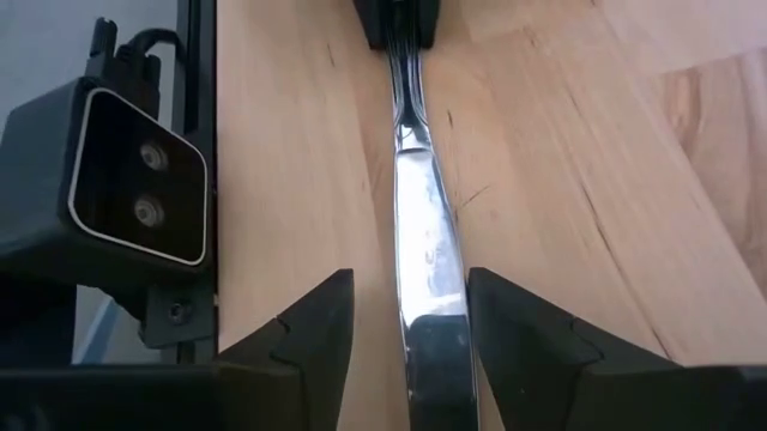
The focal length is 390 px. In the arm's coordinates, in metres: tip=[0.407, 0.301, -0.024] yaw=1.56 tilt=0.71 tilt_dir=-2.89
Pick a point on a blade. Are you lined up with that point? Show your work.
Blade: at (427, 240)
Going straight down, the gripper lands at: (417, 283)
Error right in the picture ≈ 0.003 m
Error up in the picture ≈ 0.012 m
Picture right, in the arm's axes = (cos(yaw), sin(yaw)) = (cos(1.56), sin(1.56)) = (0.011, 1.000)
Picture up, in the arm's axes = (-sin(yaw), cos(yaw)) = (-1.000, 0.011)
Move = error right × picture right + error up × picture up = 0.003 × (0.011, 1.000) + 0.012 × (-1.000, 0.011) = (-0.012, 0.003) m
Target = tip + move = (0.407, 0.301) + (-0.012, 0.003) = (0.395, 0.304) m
Length of the move = √((-0.012)² + 0.003²) = 0.012 m
Lined up (within 0.02 m)? 0.012 < 0.02, so yes
